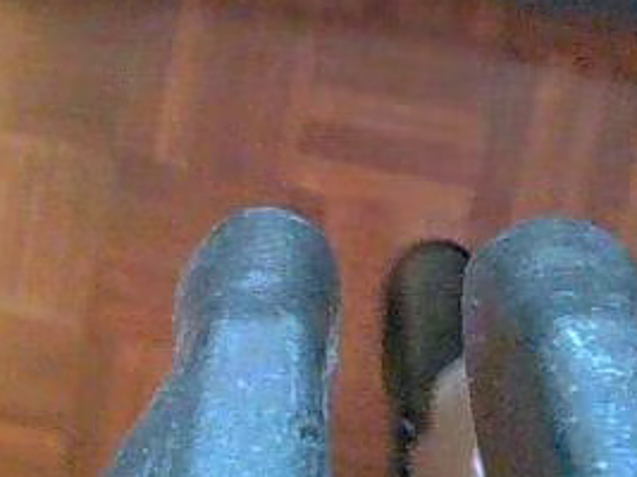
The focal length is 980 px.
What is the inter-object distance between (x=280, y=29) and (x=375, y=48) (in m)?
0.07

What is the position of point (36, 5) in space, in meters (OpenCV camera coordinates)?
(-0.197, -0.162, 0.665)

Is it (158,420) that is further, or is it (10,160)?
(10,160)

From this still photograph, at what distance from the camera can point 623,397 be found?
0.220 ft

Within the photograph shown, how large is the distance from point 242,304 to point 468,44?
59.6 cm

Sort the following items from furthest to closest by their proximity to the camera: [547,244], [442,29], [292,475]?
[442,29], [547,244], [292,475]

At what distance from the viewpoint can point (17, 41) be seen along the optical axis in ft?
2.19

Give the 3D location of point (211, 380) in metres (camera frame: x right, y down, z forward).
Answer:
(-0.007, 0.010, 0.067)

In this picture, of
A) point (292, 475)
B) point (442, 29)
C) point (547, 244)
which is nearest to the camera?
point (292, 475)

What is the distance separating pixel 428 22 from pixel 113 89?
0.730 feet

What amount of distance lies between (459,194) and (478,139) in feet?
0.13

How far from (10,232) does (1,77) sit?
0.11m

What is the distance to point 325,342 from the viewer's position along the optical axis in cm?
8.0

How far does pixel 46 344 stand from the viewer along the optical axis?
0.68 metres

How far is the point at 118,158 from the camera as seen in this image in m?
0.67

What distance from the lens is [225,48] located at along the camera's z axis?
658 mm

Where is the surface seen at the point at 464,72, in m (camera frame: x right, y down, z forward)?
(0.099, -0.112, 0.647)

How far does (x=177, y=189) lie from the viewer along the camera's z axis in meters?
0.67

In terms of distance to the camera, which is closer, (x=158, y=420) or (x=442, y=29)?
(x=158, y=420)

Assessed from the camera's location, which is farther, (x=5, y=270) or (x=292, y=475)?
(x=5, y=270)

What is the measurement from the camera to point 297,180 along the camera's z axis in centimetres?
66.1

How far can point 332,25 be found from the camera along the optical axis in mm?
653

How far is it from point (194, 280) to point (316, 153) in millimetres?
574
